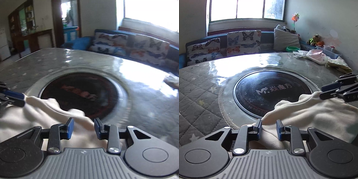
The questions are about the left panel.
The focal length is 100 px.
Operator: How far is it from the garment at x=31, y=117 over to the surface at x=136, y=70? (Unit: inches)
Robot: Approximately 16.1 inches
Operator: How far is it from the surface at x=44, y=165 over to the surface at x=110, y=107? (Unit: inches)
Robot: Approximately 8.5 inches
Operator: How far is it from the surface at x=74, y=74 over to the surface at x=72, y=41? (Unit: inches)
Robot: Approximately 51.1 inches
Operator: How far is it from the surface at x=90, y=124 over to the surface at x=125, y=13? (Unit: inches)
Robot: Approximately 109.3 inches
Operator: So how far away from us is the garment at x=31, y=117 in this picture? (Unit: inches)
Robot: Approximately 7.1 inches
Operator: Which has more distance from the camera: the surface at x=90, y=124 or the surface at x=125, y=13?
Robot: The surface at x=125, y=13
